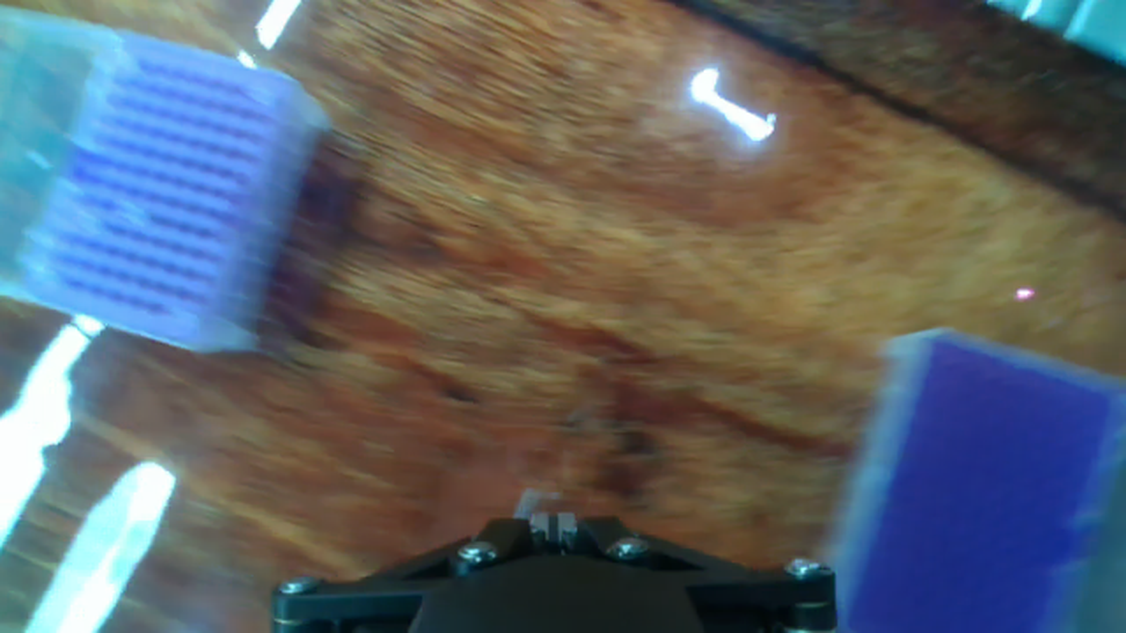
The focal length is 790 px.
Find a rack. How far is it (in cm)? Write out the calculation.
Position in the image: (162, 199)
Edge pixels: (93, 317), (171, 44)
Span in pixels = sqrt((171 - 93)^2 + (317 - 44)^2) = 284 px
Real span ≈ 12.0 cm
Distance = focal length * real span / span in pixels = 790 * 12.0 / 284 = 33.4 cm
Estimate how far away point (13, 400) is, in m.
0.378
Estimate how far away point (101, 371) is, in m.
0.377
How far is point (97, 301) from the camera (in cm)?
33.2
